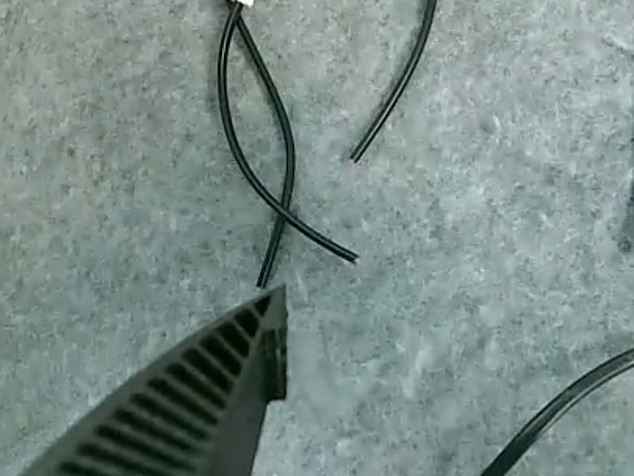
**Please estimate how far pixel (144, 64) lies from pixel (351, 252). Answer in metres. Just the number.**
0.12

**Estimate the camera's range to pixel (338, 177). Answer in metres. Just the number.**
0.27

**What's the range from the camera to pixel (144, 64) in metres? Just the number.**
0.29

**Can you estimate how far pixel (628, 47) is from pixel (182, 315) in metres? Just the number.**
0.19

